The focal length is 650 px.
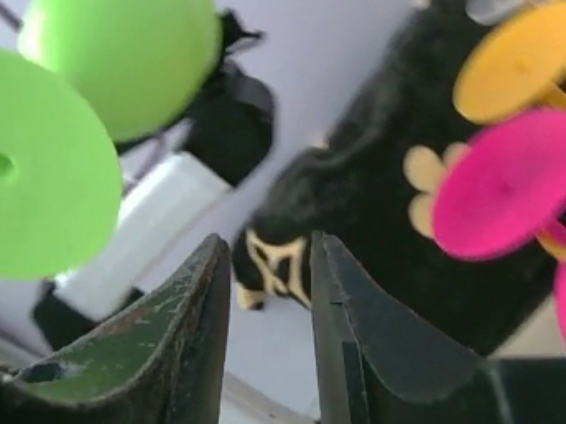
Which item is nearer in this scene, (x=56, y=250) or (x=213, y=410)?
(x=213, y=410)

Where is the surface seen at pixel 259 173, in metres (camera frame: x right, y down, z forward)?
(-0.033, -0.055, 0.899)

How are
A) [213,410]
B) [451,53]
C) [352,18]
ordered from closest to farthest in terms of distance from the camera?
[213,410], [451,53], [352,18]

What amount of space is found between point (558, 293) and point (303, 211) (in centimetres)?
48.9

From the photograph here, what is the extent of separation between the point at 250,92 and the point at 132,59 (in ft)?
0.791

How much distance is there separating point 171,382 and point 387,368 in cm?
2.5

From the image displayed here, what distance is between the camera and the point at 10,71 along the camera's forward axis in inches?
6.63

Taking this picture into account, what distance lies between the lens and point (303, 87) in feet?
2.804

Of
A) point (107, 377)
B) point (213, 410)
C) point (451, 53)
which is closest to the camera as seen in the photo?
point (107, 377)

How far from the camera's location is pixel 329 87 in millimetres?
857

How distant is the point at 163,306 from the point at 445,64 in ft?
2.075

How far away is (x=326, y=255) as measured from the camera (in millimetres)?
127

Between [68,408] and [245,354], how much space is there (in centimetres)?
97.5

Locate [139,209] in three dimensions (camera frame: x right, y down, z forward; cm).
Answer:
(-11.6, -0.3, 52.5)

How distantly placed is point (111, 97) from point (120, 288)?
0.336 metres

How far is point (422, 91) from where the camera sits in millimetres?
693

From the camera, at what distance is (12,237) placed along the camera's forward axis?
0.197 meters

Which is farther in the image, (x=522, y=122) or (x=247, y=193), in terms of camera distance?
(x=247, y=193)

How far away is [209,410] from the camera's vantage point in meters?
0.115

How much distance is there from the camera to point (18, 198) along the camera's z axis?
190 millimetres

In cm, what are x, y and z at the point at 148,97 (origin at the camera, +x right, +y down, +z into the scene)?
(-5.7, -4.9, 27.1)

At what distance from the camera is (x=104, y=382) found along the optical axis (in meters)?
0.070

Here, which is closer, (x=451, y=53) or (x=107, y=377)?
(x=107, y=377)
